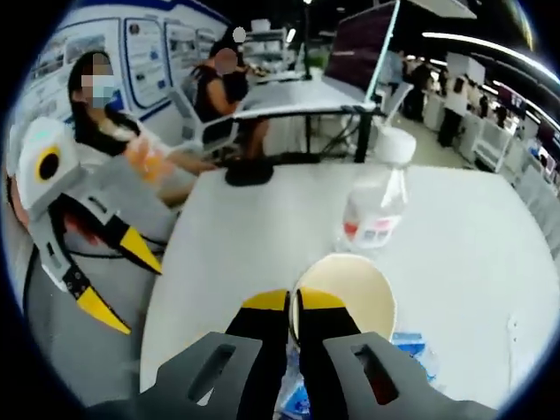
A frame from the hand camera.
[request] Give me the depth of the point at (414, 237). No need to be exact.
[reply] 25cm
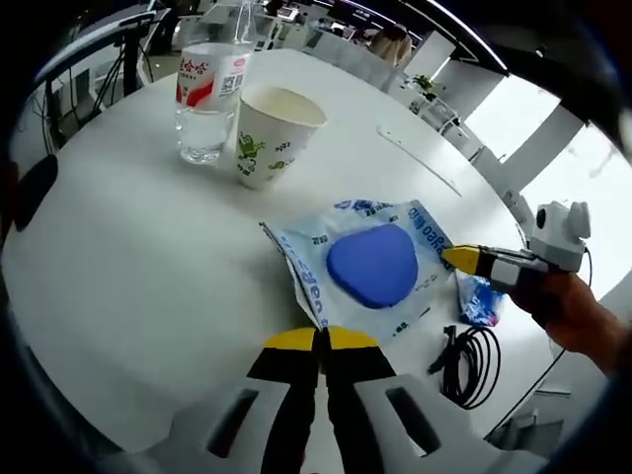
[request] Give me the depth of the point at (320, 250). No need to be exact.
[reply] 17cm
